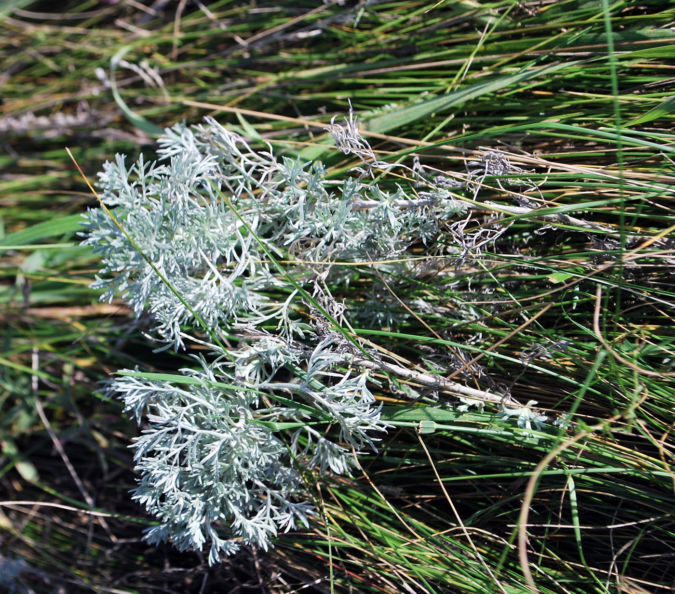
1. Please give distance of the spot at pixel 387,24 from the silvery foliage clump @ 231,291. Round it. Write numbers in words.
nineteen centimetres
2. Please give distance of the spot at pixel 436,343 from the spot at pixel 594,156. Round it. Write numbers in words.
twelve centimetres
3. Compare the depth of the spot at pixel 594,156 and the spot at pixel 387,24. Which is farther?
the spot at pixel 387,24
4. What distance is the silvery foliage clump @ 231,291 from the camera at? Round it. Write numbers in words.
twenty-nine centimetres
